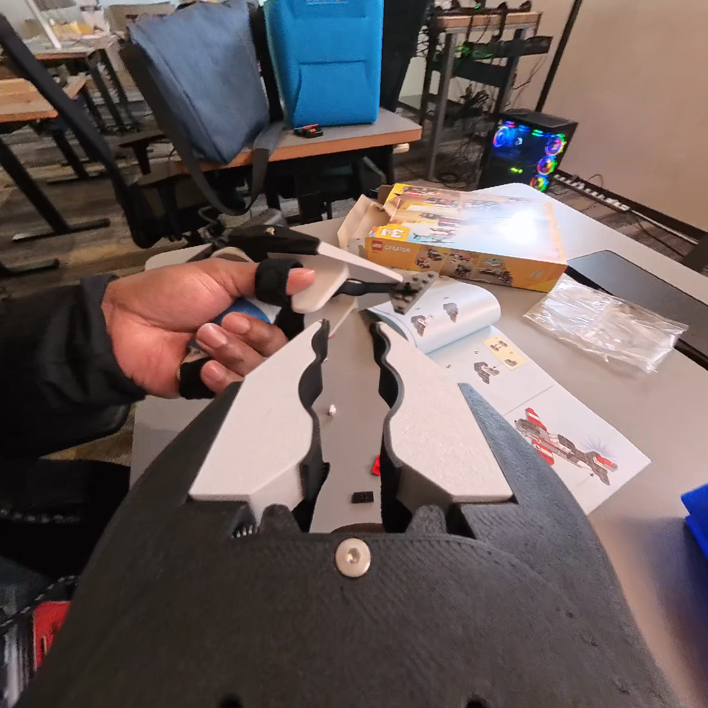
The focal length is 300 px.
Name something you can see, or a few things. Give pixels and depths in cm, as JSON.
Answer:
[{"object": "small dark grey plate assembly", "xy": [415, 292], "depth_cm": 20.8}]

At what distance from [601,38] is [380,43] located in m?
2.32

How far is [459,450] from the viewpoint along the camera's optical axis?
7.5cm

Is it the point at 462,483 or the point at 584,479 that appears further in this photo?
the point at 584,479

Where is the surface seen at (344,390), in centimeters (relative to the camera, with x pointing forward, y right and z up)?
(31.3, -1.0, -3.9)

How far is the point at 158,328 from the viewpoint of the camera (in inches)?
7.38

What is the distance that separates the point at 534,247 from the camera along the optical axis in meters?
0.40

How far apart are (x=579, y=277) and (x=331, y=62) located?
0.90 metres

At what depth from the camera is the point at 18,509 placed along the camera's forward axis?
206 mm

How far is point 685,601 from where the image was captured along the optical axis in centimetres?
20.1

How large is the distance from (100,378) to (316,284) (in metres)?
0.14

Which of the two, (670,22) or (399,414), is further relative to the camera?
(670,22)

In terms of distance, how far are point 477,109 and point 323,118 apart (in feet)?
7.21

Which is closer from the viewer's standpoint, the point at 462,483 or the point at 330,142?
the point at 462,483

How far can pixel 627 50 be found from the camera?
1.89 meters

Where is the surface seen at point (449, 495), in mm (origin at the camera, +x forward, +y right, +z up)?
(64, 21, -31)

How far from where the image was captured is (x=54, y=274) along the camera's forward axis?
175.9 centimetres

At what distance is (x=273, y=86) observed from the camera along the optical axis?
0.93 m
